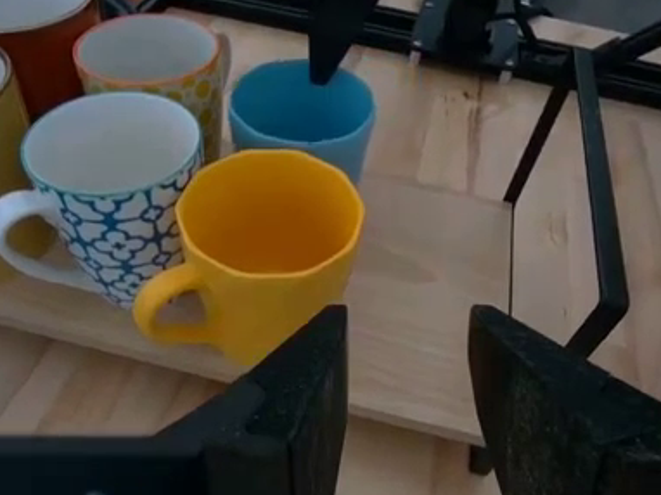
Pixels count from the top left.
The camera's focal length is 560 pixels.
Someone told to hand over the right one of the yellow mug near (269,210) and the yellow-patterned mug near (149,52), as seen in this photo, gives the yellow mug near (269,210). Was that wrong?
Answer: No
Sliding the yellow-patterned mug near (149,52) straight sideways in the image until it meets the yellow mug near (269,210), which direction would it travel: right or left?
Answer: Right
